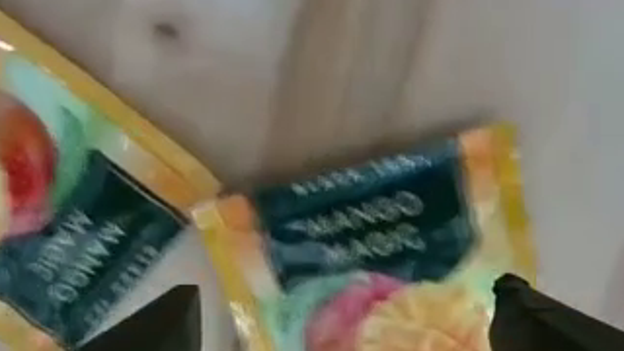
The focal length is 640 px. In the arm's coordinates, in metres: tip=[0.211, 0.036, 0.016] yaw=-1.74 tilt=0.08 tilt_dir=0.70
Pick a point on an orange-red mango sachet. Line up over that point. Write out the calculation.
Orange-red mango sachet: at (385, 332)
Where the gripper would land: (356, 260)
Offset right in the image ~ 0.007 m
Offset up in the image ~ -0.017 m
Image right, in the arm's axes = (cos(yaw), sin(yaw)) = (cos(-1.74), sin(-1.74)) = (-0.168, -0.986)
Image up, in the arm's axes = (-sin(yaw), cos(yaw)) = (0.986, -0.168)
Move = offset right * image right + offset up * image up = 0.007 * (-0.168, -0.986) + (-0.017) * (0.986, -0.168) = (-0.018, -0.004) m
Target = tip + move = (0.211, 0.036) + (-0.018, -0.004) = (0.193, 0.032) m
Length of the move = sqrt((-0.018)**2 + (-0.004)**2) = 0.018 m
Lined up to begin with (within 0.02 m)? 0.018 < 0.02, so yes
